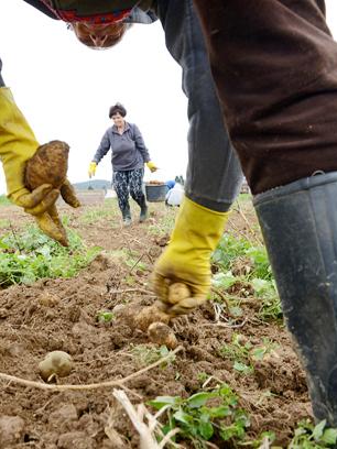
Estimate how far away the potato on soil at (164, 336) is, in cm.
158.0
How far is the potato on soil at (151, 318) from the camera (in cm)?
169.9
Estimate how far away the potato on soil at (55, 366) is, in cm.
143.4
